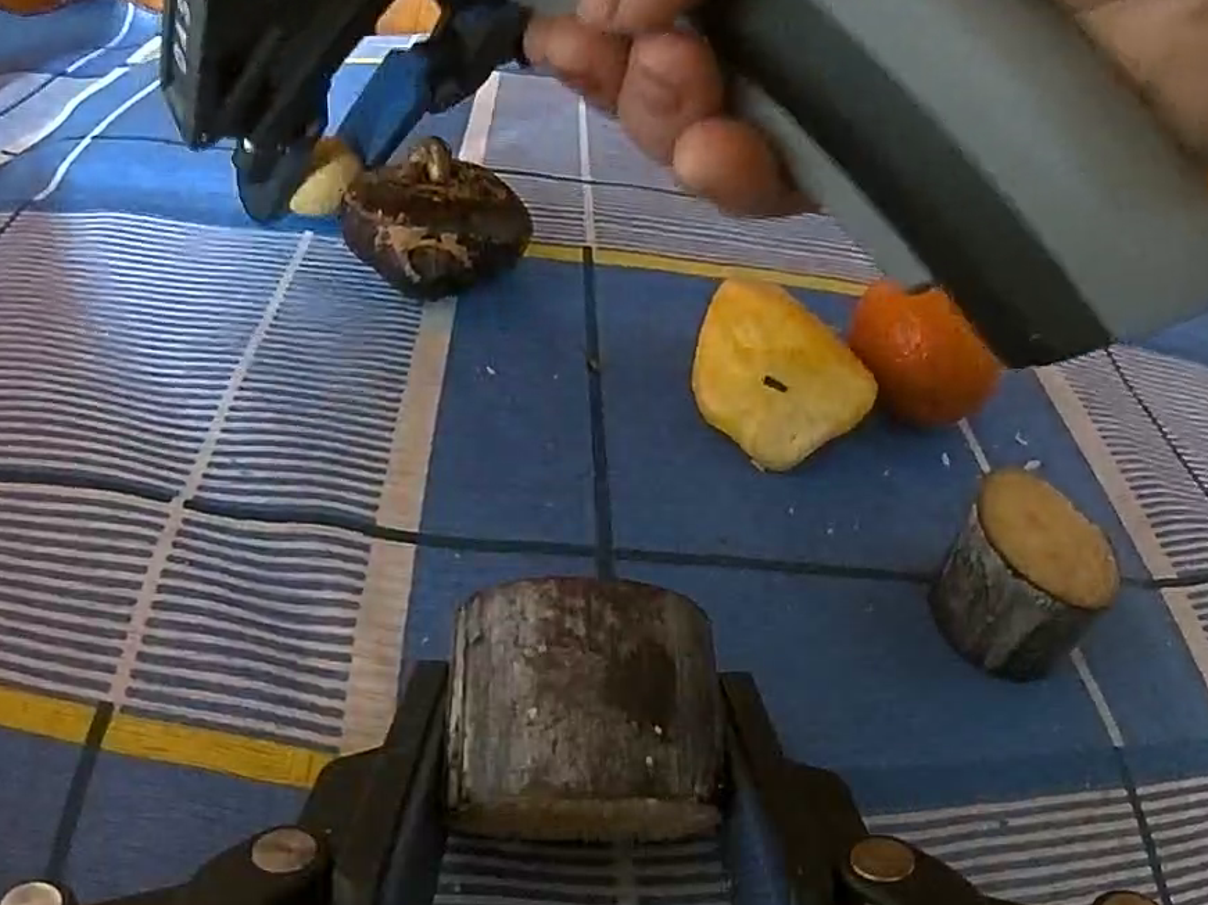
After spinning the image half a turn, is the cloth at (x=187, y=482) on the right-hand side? yes
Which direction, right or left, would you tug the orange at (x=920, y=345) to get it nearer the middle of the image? left
